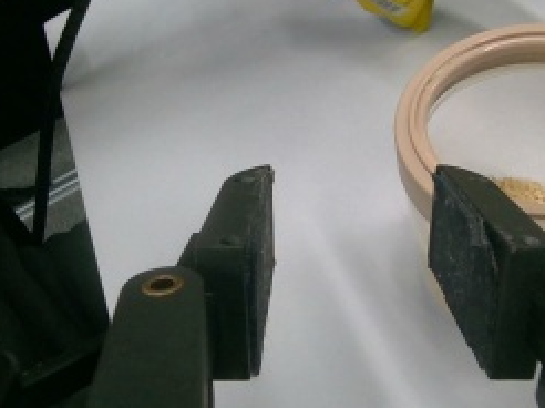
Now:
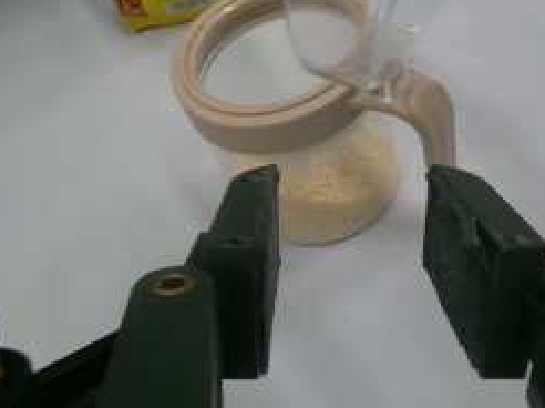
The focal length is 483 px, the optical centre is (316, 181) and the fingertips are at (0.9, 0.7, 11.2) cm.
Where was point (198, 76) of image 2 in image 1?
[425, 118]
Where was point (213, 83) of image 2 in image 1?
[437, 126]
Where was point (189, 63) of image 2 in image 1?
[422, 102]
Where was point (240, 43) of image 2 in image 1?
[487, 86]
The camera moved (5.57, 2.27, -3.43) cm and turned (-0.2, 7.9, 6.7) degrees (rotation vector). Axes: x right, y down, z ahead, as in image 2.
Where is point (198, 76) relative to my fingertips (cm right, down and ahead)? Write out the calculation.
In image 1: (425, 118)
Lens distortion: small
Without the rotation = (425, 118) rotated by (0.2, -7.9, -6.7) degrees = (349, 109)
Shift in x = 349 - 198 = 151 px
Pixels from centre = 349 - 316 = 33 px
Depth = (focal length × move right - pixels from centre × move ahead) / shift = (483 × 5.57 - 33 × (-3.43)) / 151 = (2690.31 - (-113.19)) / 151 = 2803.5 / 151 = 18.6 cm
Right of the camera = (x - centre x) × depth / focal length = (198 - 316) × 18.6 / 483 = -4.5 cm
Down from the camera = (y - centre y) × depth / focal length = (76 - 181) × 18.6 / 483 = -4.0 cm
From the fingertips = (right, down, depth) - fingertips = (-4.5, -4.0, 18.6) - (0.9, 0.7, 11.2) = (-5.4, -4.7, 7.4) cm
Between the fingers? no
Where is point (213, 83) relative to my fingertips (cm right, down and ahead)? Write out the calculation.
In image 1: (437, 126)
Lens distortion: small
Without the rotation = (437, 126) rotated by (0.2, -7.9, -6.7) degrees = (361, 116)
Shift in x = 361 - 213 = 148 px
Pixels from centre = 361 - 316 = 45 px
Depth = (focal length × move right - pixels from centre × move ahead) / shift = (483 × 5.57 - 45 × (-3.43)) / 148 = (2690.31 - (-154.35)) / 148 = 2844.66 / 148 = 19.2 cm
Right of the camera = (x - centre x) × depth / focal length = (213 - 316) × 19.2 / 483 = -4.1 cm
Down from the camera = (y - centre y) × depth / focal length = (83 - 181) × 19.2 / 483 = -3.9 cm
From the fingertips = (right, down, depth) - fingertips = (-4.1, -3.9, 19.2) - (0.9, 0.7, 11.2) = (-5.0, -4.6, 8.0) cm
Between the fingers? no
